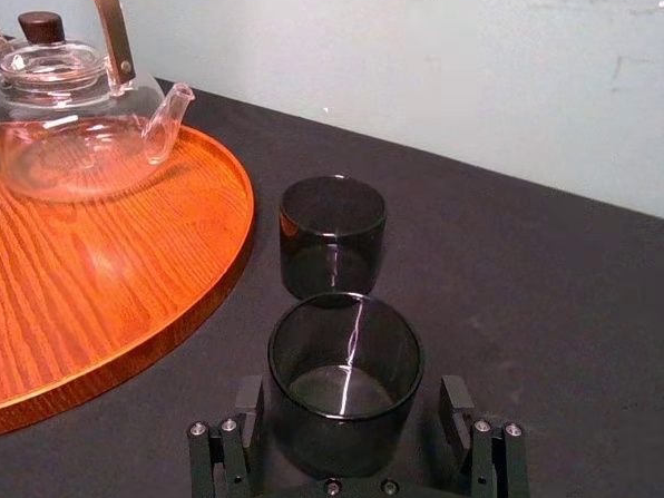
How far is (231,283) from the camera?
280 mm

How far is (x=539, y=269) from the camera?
0.31 metres

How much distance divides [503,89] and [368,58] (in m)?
0.13

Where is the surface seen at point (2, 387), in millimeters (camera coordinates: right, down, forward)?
(-165, 70, 219)

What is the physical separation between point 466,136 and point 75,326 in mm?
368

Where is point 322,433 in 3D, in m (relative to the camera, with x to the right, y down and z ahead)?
(-0.004, 0.073, 0.172)

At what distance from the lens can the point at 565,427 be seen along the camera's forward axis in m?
0.22

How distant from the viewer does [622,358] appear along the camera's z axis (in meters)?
0.25

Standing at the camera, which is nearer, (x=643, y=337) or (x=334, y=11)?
(x=643, y=337)

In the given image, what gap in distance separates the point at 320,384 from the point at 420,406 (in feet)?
0.17

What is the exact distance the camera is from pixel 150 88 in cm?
34.9

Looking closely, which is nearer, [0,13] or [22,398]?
[22,398]

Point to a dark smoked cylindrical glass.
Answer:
[345, 373]

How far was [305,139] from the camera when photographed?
454 mm

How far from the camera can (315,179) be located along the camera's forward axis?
289mm

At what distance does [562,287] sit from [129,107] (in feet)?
1.10

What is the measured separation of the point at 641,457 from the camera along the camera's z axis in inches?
8.17

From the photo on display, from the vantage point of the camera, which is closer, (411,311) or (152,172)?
(411,311)
